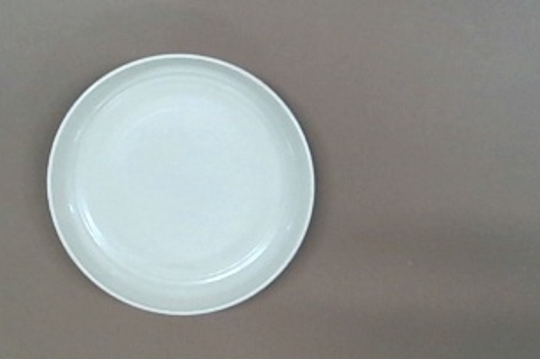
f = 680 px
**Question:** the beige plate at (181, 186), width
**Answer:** Measured across, the beige plate at (181, 186) comes to 20.1cm.

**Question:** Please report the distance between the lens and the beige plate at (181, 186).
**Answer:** Measured from the camera, the beige plate at (181, 186) is 52.7cm away.

